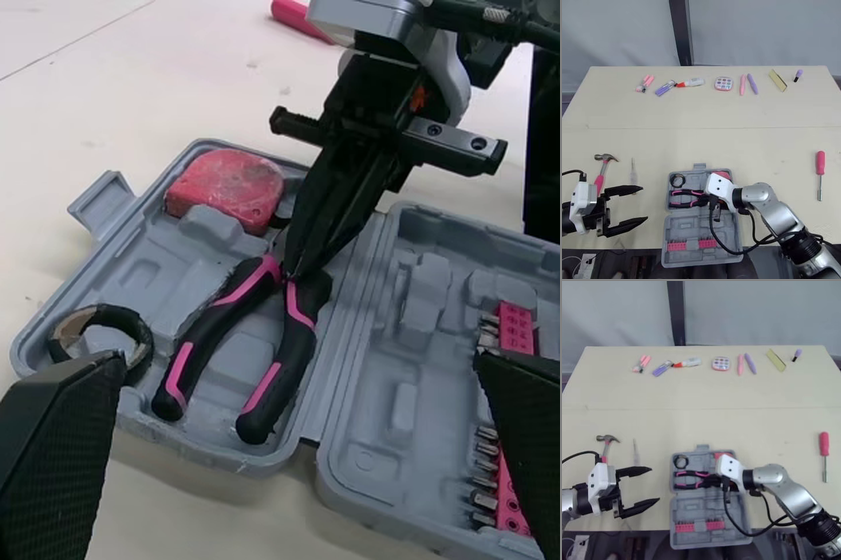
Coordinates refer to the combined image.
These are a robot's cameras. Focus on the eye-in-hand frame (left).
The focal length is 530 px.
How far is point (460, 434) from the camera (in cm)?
22.3
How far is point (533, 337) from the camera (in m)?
0.260
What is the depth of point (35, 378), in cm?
7.9
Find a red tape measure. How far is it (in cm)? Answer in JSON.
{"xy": [227, 182], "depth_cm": 30.5}
